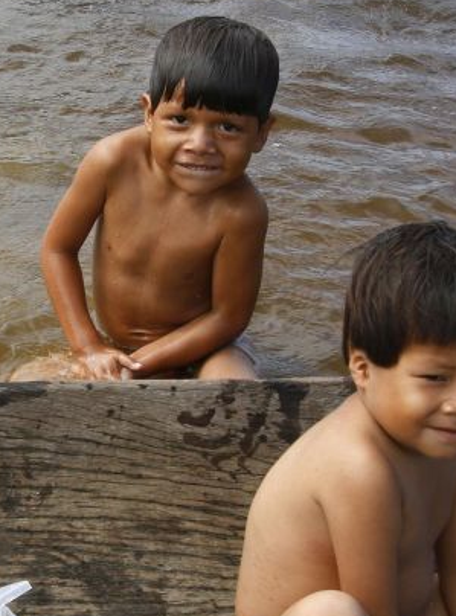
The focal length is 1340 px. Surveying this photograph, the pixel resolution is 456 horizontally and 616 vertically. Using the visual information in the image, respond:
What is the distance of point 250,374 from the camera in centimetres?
350

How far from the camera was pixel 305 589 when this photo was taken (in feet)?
7.13

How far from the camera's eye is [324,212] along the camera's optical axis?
16.4 feet

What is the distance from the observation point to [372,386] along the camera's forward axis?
2.06 metres

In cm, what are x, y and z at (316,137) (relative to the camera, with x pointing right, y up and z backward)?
(37, 71, -557)

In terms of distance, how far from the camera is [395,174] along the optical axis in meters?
5.28

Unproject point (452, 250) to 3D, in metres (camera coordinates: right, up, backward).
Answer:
(0.33, 0.09, -1.98)

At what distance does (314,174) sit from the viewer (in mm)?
5251

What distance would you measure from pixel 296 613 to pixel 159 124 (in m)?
1.49

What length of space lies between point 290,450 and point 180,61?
118 centimetres

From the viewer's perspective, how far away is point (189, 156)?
3168 mm

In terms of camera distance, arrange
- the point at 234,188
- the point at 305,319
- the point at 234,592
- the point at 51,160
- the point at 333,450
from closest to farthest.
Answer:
the point at 333,450, the point at 234,592, the point at 234,188, the point at 305,319, the point at 51,160

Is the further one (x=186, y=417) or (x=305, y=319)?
(x=305, y=319)

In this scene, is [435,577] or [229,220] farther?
[229,220]

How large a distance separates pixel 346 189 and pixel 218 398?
8.84ft

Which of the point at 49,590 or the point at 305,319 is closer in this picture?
the point at 49,590

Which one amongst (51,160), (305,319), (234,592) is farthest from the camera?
(51,160)

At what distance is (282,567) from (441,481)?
0.29 meters

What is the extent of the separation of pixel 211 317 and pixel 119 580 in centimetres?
117

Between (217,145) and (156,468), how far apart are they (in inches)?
36.9

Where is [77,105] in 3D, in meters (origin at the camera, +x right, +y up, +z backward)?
(-0.63, 0.85, -5.69)

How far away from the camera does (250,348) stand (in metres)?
3.85

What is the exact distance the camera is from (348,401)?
2.19 meters
